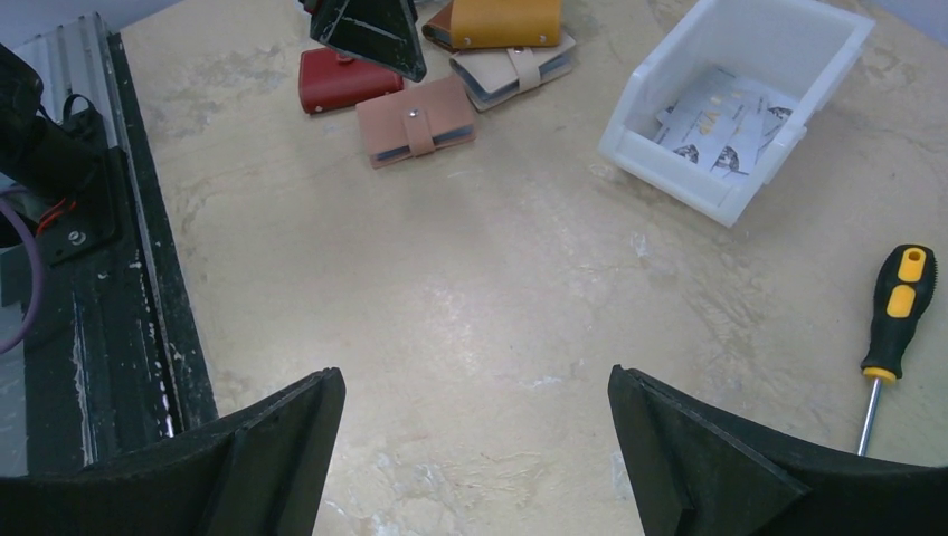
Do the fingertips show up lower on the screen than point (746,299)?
Yes.
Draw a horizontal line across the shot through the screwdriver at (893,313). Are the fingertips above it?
No.
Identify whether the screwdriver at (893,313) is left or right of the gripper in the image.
Compared with the jaws, the screwdriver at (893,313) is off to the right.
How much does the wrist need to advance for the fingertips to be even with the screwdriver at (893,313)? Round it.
Along where the gripper points, the separation between its tips and the screwdriver at (893,313) is 13 cm.
